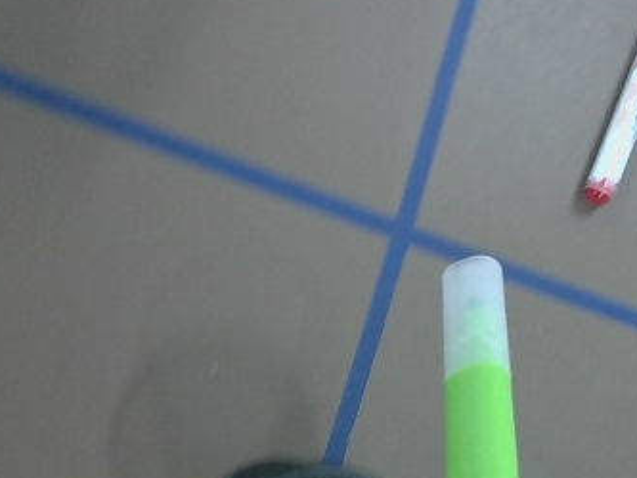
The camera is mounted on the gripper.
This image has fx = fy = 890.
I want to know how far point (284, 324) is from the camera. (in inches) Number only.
17

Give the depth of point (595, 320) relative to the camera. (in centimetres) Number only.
46

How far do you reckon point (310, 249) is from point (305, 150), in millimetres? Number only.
50

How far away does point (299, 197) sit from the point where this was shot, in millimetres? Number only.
443

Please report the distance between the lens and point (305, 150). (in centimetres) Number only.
45

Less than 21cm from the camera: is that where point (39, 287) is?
no

